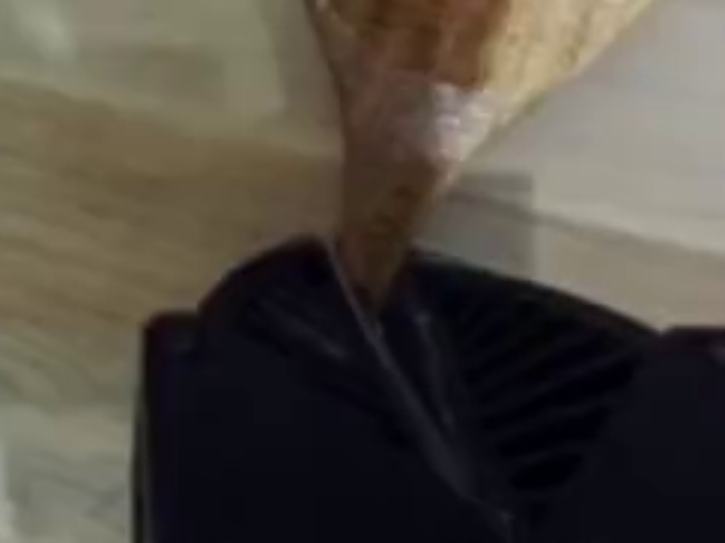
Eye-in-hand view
(1) camera to the spot at [413, 99] longer than camera to the spot at [613, 278]? Return JSON.
Solution: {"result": false}
(2) camera to the spot at [496, 46] longer than camera to the spot at [625, 171]? Return JSON.
Solution: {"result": false}
(3) camera to the spot at [696, 222] longer than camera to the spot at [228, 43]? Return JSON.
Solution: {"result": true}
(4) Depth reading at the spot at [272, 67] in mm? Return JSON.
Solution: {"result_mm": 202}
(5) The spot at [613, 278] to the spot at [625, 171], how far in mm? Return JSON.
Solution: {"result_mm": 22}
